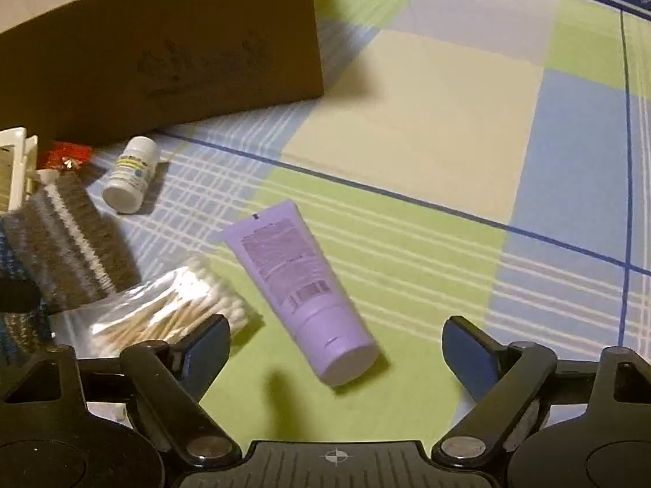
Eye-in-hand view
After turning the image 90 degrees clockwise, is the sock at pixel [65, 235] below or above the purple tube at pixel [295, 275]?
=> Above
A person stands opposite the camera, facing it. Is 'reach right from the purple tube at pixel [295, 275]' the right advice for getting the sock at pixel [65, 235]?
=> Yes
